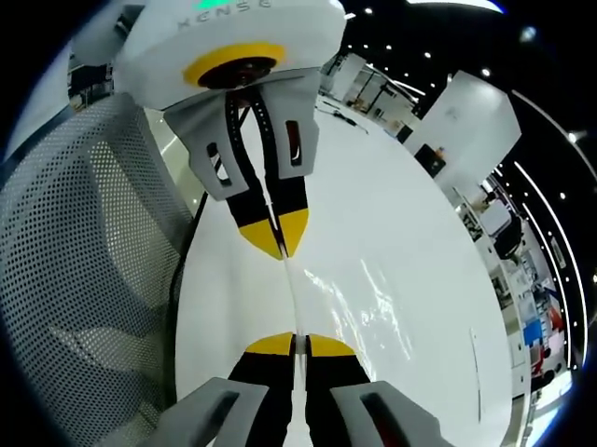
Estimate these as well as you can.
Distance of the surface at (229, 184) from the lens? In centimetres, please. Around 12 centimetres.
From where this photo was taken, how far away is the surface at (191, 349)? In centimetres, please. It's roughly 13 centimetres from the lens.
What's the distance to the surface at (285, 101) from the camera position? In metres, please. Around 0.09 metres.
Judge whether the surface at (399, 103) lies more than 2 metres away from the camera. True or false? True
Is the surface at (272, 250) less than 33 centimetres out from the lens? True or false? True
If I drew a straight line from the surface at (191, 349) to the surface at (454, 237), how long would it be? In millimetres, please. It's about 859 millimetres.
